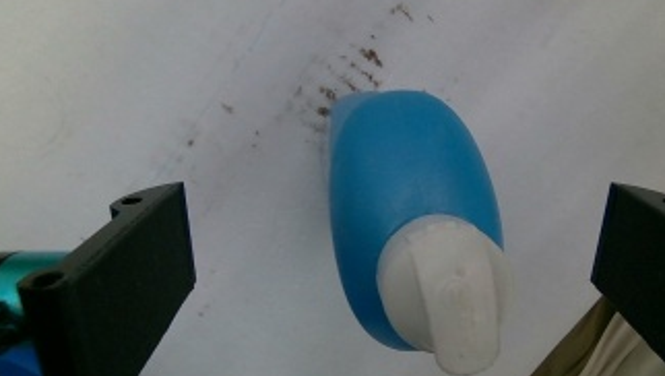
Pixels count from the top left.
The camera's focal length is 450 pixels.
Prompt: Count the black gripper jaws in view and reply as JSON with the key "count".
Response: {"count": 2}

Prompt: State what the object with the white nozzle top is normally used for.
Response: Holding and dispensing liquid

Prompt: Kindly provide the distance between the bottle at pixel [401, 170] and the surface at [661, 58].
Response: 26.7 centimeters

Prompt: What's the camera depth reading for the surface at [599, 139]?
Response: 29.2 centimeters

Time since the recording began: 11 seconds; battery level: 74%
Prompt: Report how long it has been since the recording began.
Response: 11 seconds

Prompt: For the bottle at pixel [401, 170] and the surface at [416, 331], which is farther from the camera?
Response: the bottle at pixel [401, 170]

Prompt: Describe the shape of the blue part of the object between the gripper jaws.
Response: It is a rounded, elongated oval that narrows toward one edge.

Prompt: Can you tell how far the surface at [515, 87] is from the camera?
Response: 28.3 centimeters

